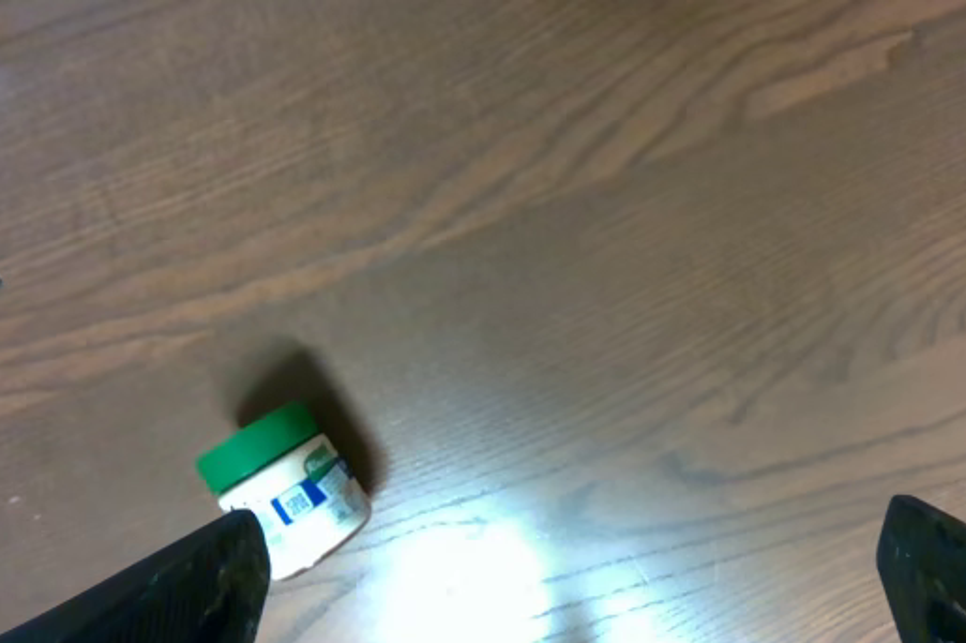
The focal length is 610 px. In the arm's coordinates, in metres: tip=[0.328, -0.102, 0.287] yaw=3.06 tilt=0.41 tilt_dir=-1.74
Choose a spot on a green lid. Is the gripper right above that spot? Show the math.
Green lid: at (256, 447)
Going straight down, the gripper lands at: (545, 379)
Offset right in the picture ≈ -0.157 m
Offset up in the picture ≈ -0.033 m
Picture right, in the arm's axes = (cos(yaw), sin(yaw)) = (cos(3.06), sin(3.06)) = (-0.997, 0.082)
Picture up, in the arm's axes = (-sin(yaw), cos(yaw)) = (-0.082, -0.997)
Move = offset right × picture right + offset up × picture up = -0.157 × (-0.997, 0.082) + (-0.033) × (-0.082, -0.997) = (0.159, 0.020) m
Goal = tip + move = (0.328, -0.102) + (0.159, 0.020) = (0.487, -0.082) m
Distance to move = √(0.159² + 0.020²) = 0.160 m
Lined up (within 0.02 m)? 0.160 ≥ 0.02, so no
